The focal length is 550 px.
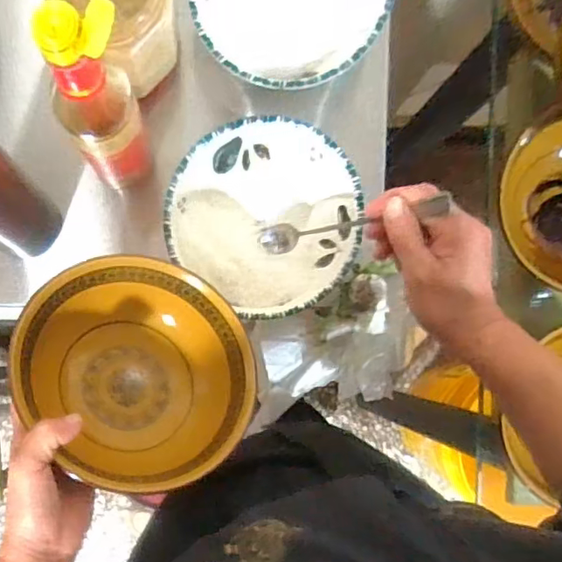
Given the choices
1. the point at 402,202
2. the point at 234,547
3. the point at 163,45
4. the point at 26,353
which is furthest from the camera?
the point at 163,45

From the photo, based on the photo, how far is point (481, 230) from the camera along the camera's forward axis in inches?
16.39

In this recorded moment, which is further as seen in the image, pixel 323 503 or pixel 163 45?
pixel 163 45

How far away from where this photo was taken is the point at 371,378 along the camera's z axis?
0.706 m

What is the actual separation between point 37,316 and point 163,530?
20.4 centimetres

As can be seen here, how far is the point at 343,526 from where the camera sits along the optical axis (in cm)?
28.3

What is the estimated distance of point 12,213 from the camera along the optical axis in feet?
1.519

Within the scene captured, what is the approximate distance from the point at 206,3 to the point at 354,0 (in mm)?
140

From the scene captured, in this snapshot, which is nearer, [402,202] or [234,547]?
[234,547]

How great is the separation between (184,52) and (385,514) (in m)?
0.510

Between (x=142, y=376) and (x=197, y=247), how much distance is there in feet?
0.429

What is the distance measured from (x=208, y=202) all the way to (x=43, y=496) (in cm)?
32.2

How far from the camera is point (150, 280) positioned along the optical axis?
456mm

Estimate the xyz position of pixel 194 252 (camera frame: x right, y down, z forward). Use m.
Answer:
(-0.082, -0.023, 0.513)

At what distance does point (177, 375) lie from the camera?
1.544 ft

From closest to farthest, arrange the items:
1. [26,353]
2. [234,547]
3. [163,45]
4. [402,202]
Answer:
[234,547] → [26,353] → [402,202] → [163,45]

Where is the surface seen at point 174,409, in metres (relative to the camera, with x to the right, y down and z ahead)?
(-0.093, 0.113, 0.457)

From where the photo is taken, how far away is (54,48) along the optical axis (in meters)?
0.342

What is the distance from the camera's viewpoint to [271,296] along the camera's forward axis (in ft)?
1.729

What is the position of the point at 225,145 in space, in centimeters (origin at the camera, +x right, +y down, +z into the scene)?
(-5.6, -12.0, 54.2)

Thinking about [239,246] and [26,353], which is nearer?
[26,353]

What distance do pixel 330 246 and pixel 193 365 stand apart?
180 millimetres

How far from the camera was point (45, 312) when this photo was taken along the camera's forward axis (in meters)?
0.404
